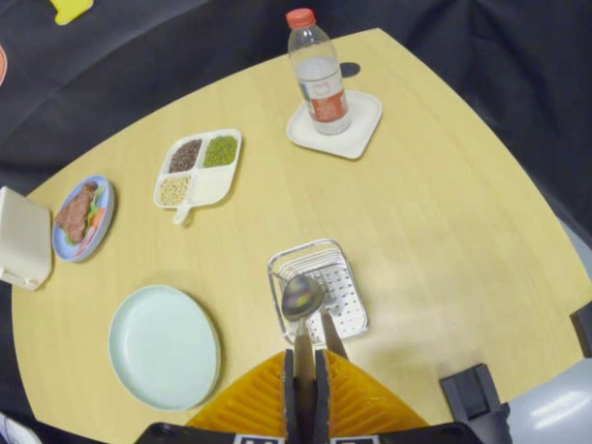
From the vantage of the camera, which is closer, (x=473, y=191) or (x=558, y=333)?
(x=558, y=333)

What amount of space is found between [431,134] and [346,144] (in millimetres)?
134

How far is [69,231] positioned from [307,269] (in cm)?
51.4

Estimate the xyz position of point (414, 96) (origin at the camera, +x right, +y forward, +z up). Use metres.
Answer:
(0.200, 0.470, 0.249)

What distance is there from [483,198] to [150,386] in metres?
0.560

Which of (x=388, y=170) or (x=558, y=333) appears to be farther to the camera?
(x=388, y=170)

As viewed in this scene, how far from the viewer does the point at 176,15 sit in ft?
1.784

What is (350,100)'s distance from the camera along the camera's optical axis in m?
0.491

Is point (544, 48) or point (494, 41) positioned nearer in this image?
point (544, 48)

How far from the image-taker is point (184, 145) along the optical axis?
1.806ft

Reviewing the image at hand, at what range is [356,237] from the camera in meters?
0.390

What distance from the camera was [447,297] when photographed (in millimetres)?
316

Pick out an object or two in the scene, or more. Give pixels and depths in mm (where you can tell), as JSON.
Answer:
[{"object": "wire holder", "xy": [348, 308]}, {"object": "spoon", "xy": [301, 299]}, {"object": "table", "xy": [454, 229], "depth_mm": 352}]

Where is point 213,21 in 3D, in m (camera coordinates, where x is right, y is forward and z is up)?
(-0.215, 0.593, 0.559)

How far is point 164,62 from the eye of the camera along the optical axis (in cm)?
65.4

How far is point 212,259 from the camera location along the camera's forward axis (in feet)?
1.438

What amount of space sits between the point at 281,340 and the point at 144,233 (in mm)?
319

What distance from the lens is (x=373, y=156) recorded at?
438 millimetres
